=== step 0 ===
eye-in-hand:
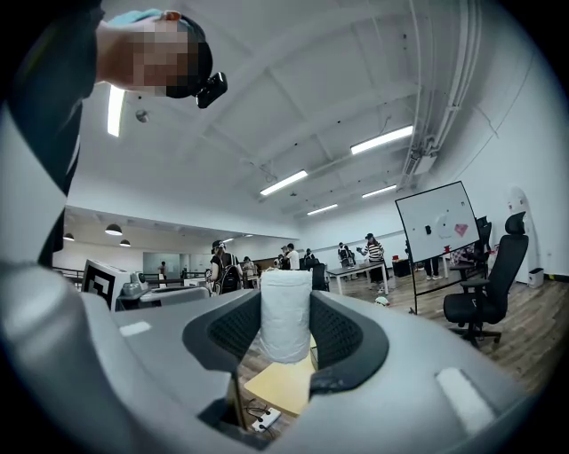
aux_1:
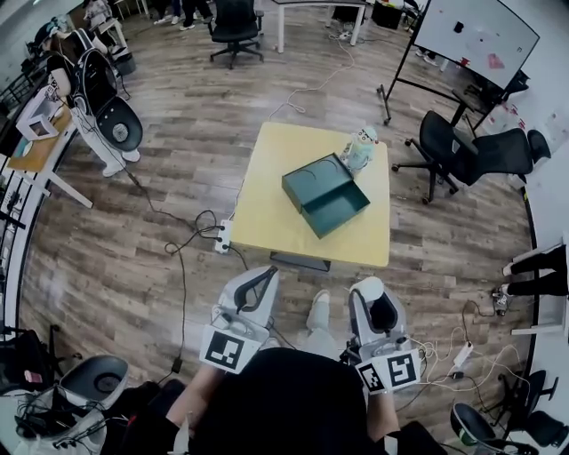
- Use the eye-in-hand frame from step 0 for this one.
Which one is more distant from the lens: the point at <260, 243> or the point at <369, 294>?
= point at <260, 243>
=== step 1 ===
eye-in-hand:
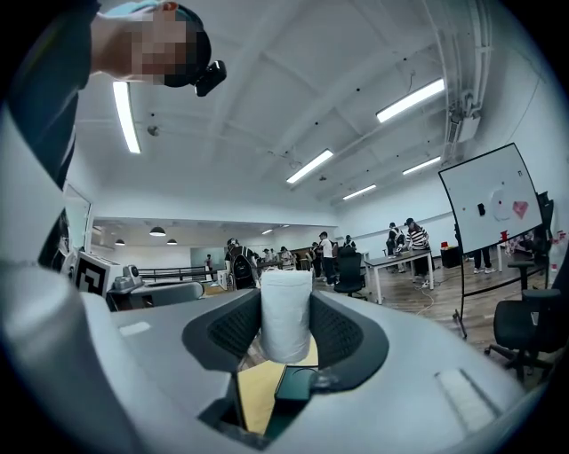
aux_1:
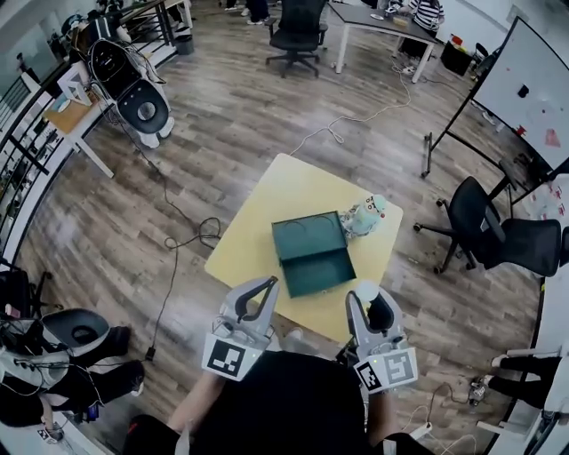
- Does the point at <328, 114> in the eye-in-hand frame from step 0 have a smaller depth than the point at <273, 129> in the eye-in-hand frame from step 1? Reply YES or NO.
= YES
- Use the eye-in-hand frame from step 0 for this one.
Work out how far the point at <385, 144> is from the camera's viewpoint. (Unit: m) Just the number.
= 2.47
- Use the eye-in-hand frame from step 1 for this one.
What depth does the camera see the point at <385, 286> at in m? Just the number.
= 2.51
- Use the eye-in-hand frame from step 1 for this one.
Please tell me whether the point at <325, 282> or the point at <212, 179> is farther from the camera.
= point at <325, 282>
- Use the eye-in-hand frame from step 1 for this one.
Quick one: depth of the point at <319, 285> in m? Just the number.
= 3.86
